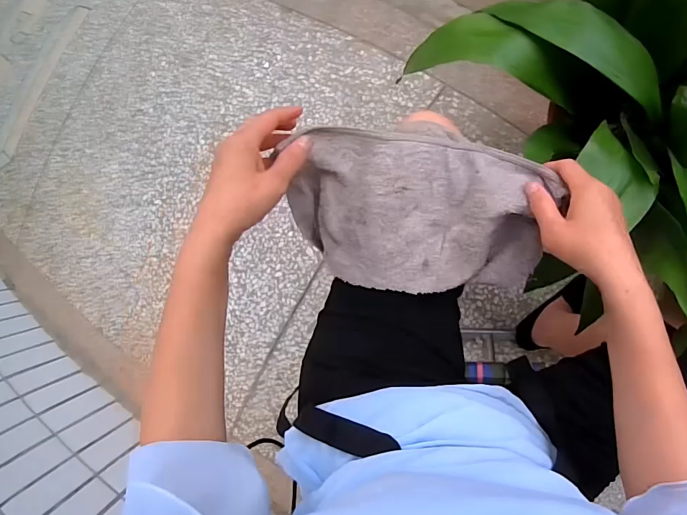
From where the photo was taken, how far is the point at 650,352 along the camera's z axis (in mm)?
264

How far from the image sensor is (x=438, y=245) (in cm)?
39.8

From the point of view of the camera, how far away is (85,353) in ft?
3.10

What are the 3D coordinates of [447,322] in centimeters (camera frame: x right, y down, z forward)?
(11.8, 7.4, 48.6)

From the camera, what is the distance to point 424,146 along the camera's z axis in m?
0.39

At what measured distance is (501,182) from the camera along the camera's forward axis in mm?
370

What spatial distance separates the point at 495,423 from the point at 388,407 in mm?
105

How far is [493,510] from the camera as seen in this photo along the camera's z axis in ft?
0.67

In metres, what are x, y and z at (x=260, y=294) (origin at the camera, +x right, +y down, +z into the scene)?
(-0.175, 0.072, 0.910)

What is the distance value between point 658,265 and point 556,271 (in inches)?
4.33

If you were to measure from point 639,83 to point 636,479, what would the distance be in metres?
0.44

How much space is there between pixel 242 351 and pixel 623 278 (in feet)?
2.61

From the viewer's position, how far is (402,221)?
1.297 feet

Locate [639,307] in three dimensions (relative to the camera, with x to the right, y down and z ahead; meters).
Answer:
(0.216, 0.032, 0.270)

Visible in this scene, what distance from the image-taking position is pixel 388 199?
1.298ft

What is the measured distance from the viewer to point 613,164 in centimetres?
37.0

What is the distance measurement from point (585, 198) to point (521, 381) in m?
0.27
